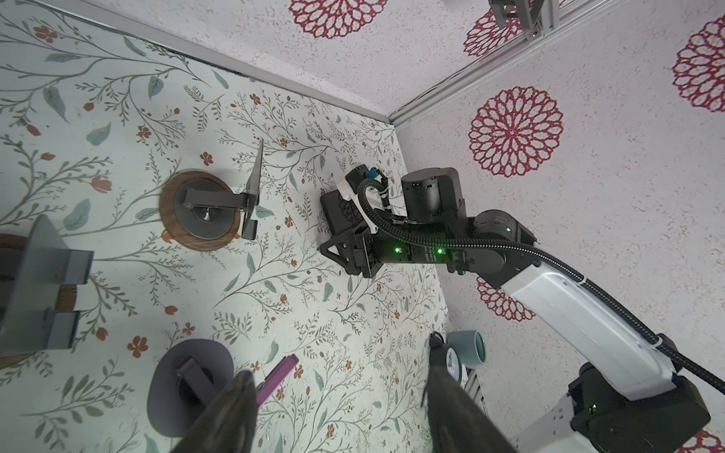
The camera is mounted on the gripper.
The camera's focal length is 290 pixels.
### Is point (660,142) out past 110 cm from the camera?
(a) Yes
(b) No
b

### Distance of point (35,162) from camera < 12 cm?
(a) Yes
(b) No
b

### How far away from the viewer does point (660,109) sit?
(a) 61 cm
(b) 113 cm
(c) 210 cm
a

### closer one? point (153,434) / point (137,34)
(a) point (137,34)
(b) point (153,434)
b

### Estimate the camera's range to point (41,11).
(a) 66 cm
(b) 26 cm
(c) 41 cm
b

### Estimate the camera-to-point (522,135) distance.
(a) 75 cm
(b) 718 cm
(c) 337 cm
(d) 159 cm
a

